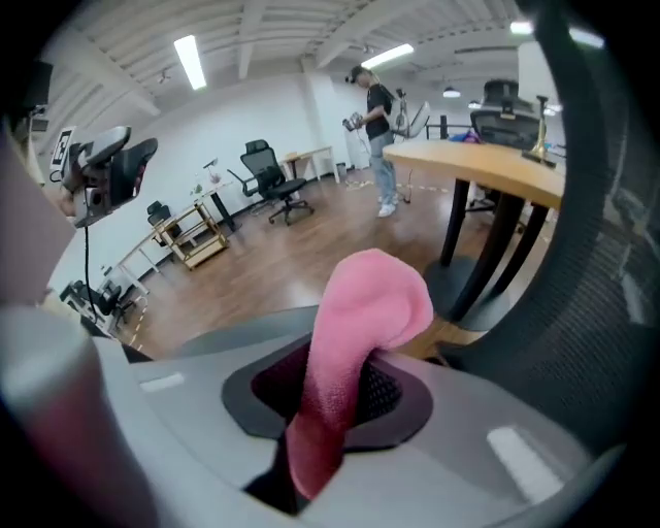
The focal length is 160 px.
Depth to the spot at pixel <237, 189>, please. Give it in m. I'd estimate 2.91m.
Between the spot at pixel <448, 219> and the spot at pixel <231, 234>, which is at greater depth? My answer is the spot at pixel <231, 234>.
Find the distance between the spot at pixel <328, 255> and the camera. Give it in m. The camera is 1.28m from the spot at pixel <328, 255>.
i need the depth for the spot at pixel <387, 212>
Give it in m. I'd say 1.52m.
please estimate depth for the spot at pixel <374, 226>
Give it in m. Around 1.43m.
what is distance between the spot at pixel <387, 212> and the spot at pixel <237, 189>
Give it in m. Straight line: 3.12m.
